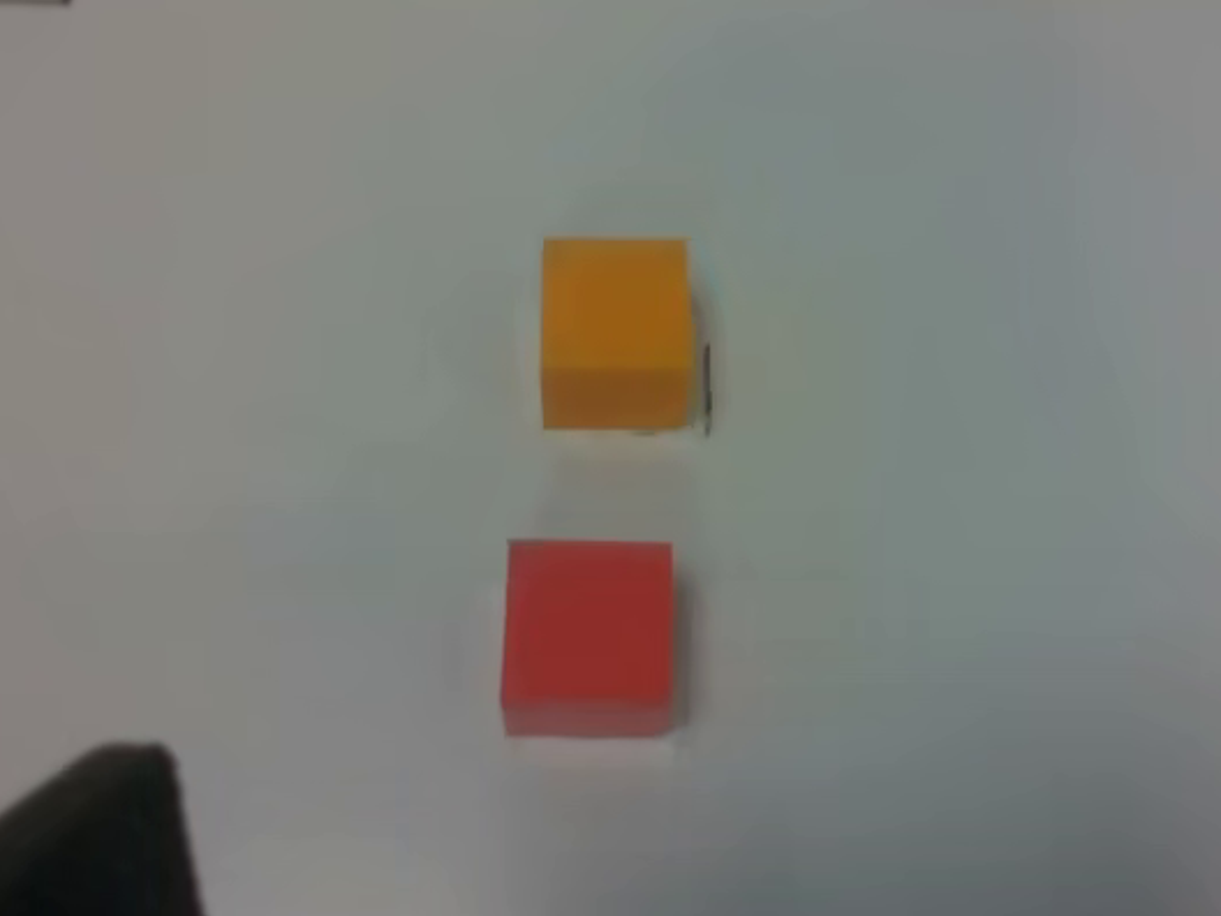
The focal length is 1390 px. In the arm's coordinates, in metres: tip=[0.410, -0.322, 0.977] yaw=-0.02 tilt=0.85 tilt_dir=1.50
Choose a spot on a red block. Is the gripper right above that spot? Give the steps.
Red block: at (590, 637)
Where the gripper would land: below the picture
Offset right in the picture ≈ -0.016 m
Offset up in the picture ≈ 0.080 m
Picture right, in the arm's axes = (cos(yaw), sin(yaw)) = (cos(-0.02), sin(-0.02)) = (1.000, -0.020)
Picture up, in the arm's axes = (-sin(yaw), cos(yaw)) = (0.020, 1.000)
Move = offset right × picture right + offset up × picture up = -0.016 × (1.000, -0.020) + 0.080 × (0.020, 1.000) = (-0.014, 0.080) m
Goal = tip + move = (0.410, -0.322) + (-0.014, 0.080) = (0.396, -0.242) m
Length of the move = √((-0.014)² + 0.080²) = 0.081 m
Lined up (within 0.02 m)? 0.081 ≥ 0.02, so no
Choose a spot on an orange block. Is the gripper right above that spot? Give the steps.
Orange block: at (613, 331)
Where the gripper would land: below the picture
Offset right in the picture ≈ -0.012 m
Offset up in the picture ≈ 0.162 m
Picture right, in the arm's axes = (cos(yaw), sin(yaw)) = (cos(-0.02), sin(-0.02)) = (1.000, -0.020)
Picture up, in the arm's axes = (-sin(yaw), cos(yaw)) = (0.020, 1.000)
Move = offset right × picture right + offset up × picture up = -0.012 × (1.000, -0.020) + 0.162 × (0.020, 1.000) = (-0.009, 0.162) m
Goal = tip + move = (0.410, -0.322) + (-0.009, 0.162) = (0.401, -0.160) m
Length of the move = √((-0.009)² + 0.162²) = 0.162 m
Lined up (within 0.02 m)? 0.162 ≥ 0.02, so no
